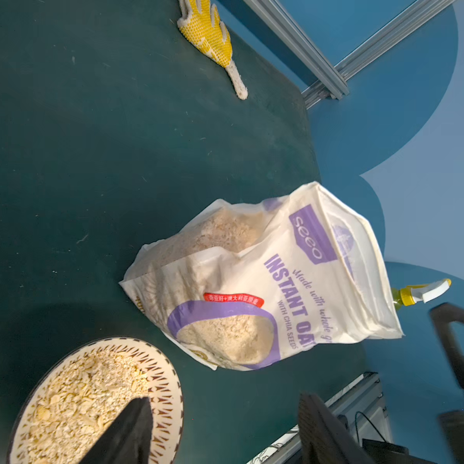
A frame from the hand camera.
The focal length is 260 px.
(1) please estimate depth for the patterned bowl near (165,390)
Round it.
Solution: 0.21 m
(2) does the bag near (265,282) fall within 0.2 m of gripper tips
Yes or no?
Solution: Yes
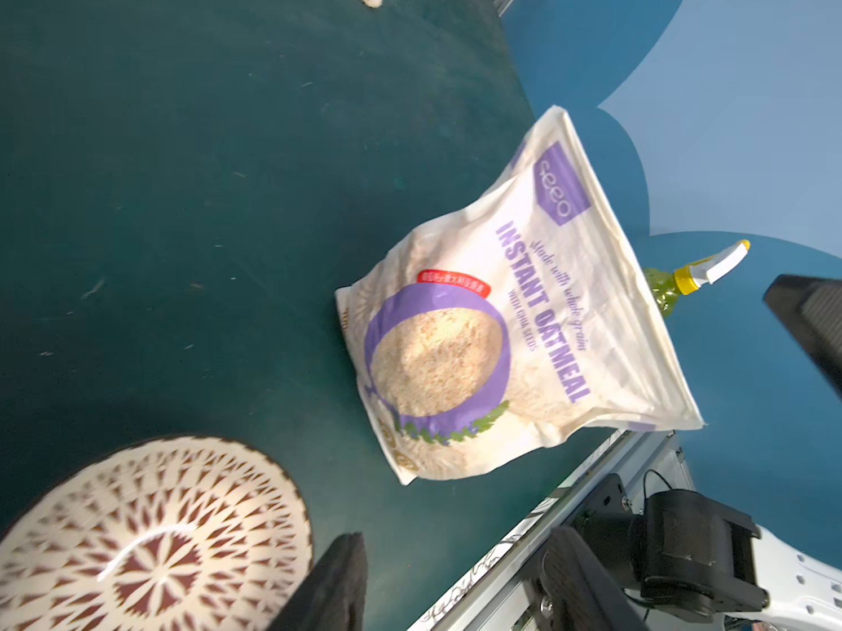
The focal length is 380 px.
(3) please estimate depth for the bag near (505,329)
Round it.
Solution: 0.20 m
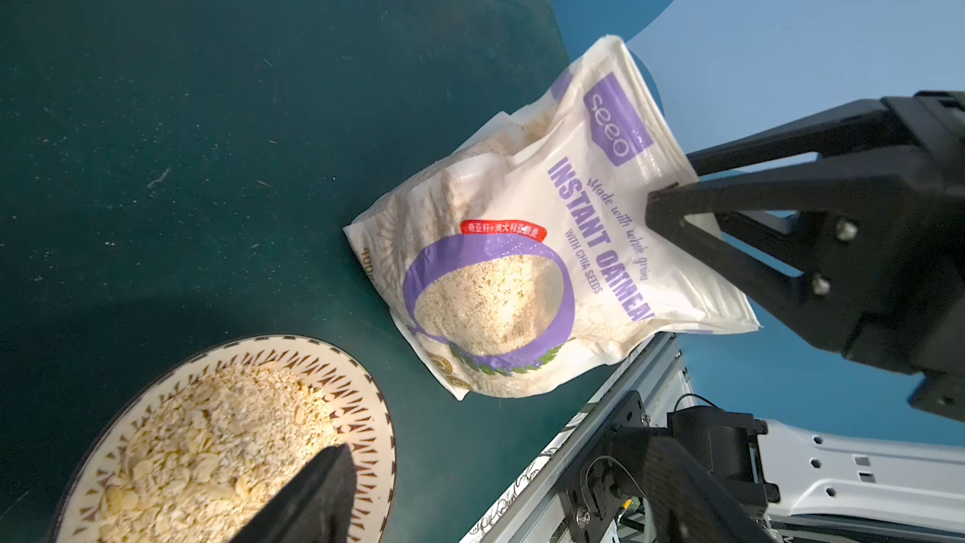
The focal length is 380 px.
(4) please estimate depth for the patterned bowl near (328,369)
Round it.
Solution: 0.18 m
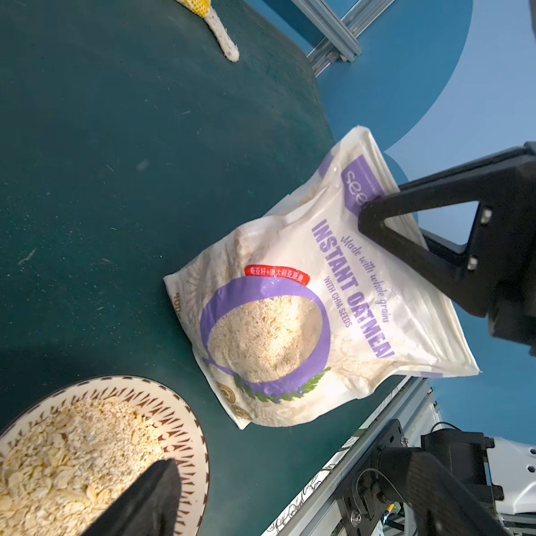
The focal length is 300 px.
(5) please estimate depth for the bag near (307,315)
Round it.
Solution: 0.19 m
